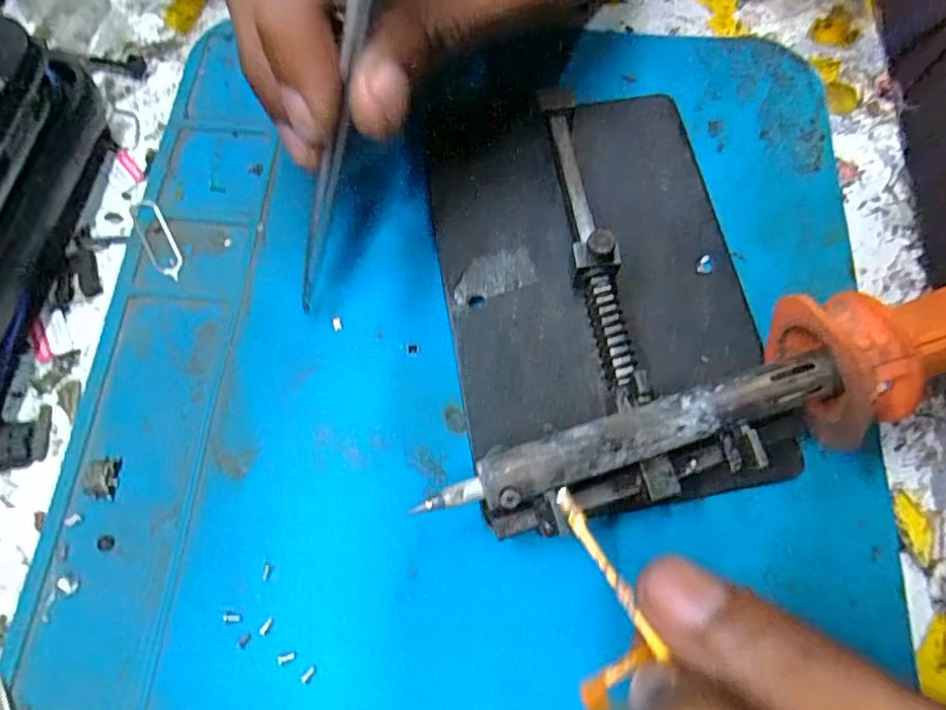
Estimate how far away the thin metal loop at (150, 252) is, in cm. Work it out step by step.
Opposite edges: (139, 202), (177, 281)
Real size: about 2.4 cm
Apparent size = sqrt((177 - 139)^2 + (281 - 202)^2) = 88 px
Focal length: about 590 px
Depth = focal length * real size / apparent size = 590 * 2.4 / 88 = 16.1 cm
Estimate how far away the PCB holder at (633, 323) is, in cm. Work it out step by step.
Opposite edges: (569, 105), (644, 508)
Real size: about 10.5 cm
Apparent size = sqrt((644 - 569)^2 + (508 - 105)^2) = 410 px
Depth = focal length * real size / apparent size = 590 * 10.5 / 410 = 15.1 cm
